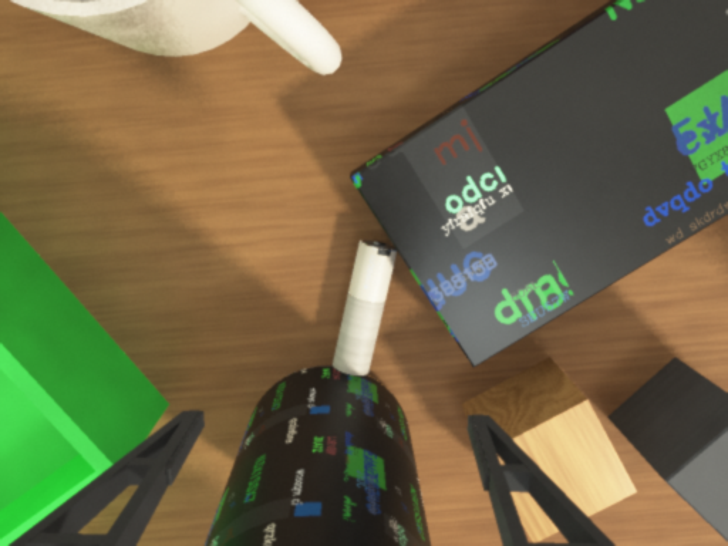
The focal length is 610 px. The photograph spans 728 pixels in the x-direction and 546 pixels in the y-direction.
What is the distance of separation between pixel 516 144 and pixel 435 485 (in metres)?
0.146

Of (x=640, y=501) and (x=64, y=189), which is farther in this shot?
(x=640, y=501)

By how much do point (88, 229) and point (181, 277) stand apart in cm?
3.9

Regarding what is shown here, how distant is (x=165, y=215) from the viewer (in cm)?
22.9

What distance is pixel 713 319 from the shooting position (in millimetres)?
242

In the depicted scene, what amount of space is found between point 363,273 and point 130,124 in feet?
0.331

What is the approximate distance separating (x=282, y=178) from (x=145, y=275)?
65 millimetres

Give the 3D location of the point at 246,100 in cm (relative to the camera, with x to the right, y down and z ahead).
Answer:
(-4.3, -6.3, 22.0)

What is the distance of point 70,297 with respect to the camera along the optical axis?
0.232 metres

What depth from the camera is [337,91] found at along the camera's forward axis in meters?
0.220

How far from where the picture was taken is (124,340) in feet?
0.786

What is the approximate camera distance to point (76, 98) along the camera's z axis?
21.9 cm

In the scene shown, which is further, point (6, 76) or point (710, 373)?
point (710, 373)

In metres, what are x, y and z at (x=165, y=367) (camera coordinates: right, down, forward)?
(-0.079, 0.038, 0.242)

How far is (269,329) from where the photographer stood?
0.239 metres

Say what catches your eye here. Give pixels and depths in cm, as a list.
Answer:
- block [683, 437]: 21.1 cm
- can [323, 468]: 16.5 cm
- battery [364, 307]: 22.3 cm
- cube [555, 441]: 20.8 cm
- box [562, 169]: 19.6 cm

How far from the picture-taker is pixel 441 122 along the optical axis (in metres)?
0.192

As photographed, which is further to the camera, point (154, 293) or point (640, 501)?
point (640, 501)
